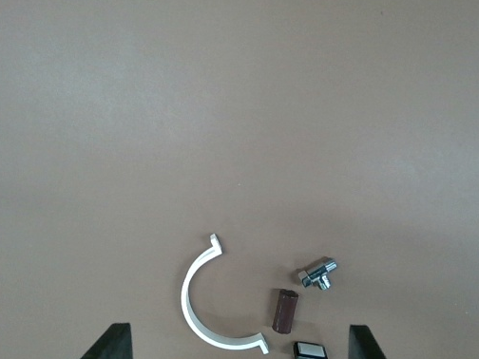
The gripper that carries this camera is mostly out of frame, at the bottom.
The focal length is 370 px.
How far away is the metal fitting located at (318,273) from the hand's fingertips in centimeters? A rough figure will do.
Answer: 40 centimetres
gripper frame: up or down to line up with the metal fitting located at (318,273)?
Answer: down
